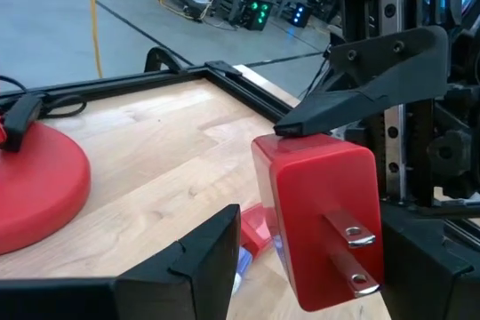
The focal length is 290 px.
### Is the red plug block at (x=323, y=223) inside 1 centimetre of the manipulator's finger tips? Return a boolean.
false

